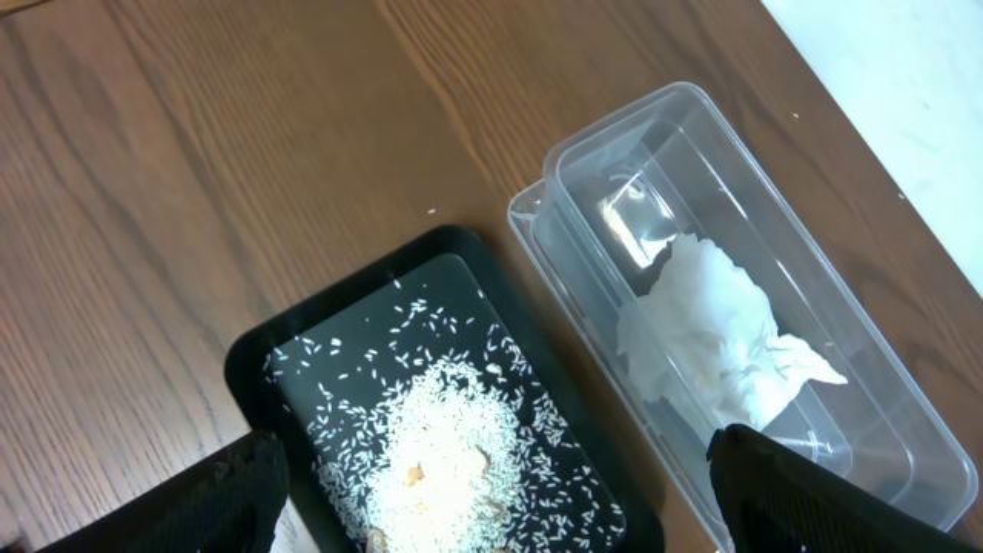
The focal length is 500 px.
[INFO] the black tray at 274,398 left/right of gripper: Left.
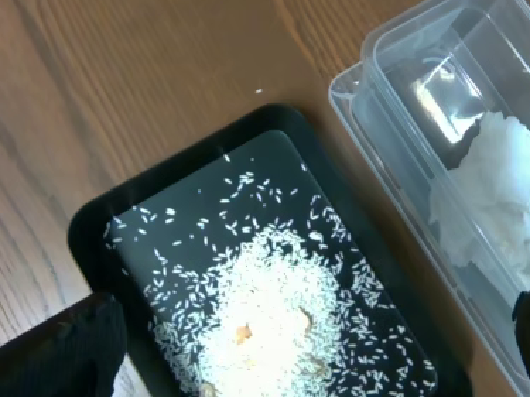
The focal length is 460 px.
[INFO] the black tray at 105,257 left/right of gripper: Left.
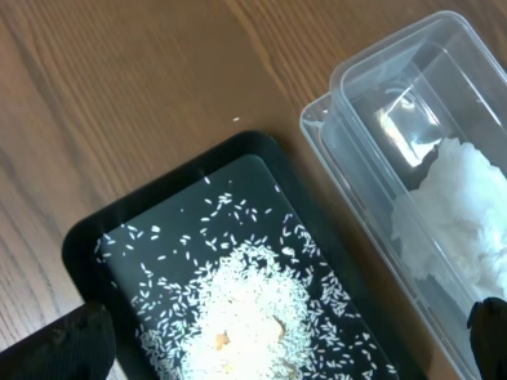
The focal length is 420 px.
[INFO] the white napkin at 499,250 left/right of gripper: Right.
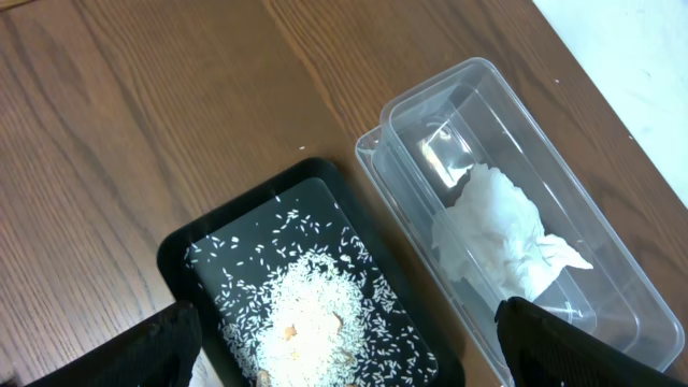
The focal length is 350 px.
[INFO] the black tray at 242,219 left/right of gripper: Left.
